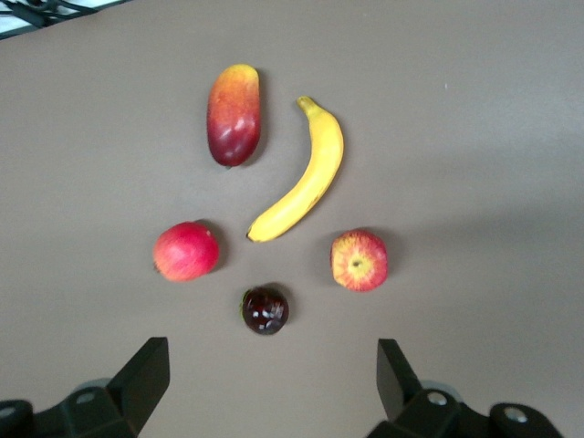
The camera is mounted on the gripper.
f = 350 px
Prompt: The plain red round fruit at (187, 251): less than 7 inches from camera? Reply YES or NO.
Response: NO

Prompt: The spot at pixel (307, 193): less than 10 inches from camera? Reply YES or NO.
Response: NO

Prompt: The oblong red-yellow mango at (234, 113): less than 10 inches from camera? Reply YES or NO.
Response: NO

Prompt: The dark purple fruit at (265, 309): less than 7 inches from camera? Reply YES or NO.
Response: NO

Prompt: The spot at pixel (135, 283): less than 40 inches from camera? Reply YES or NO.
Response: YES

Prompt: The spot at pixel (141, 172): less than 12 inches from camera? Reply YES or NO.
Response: NO

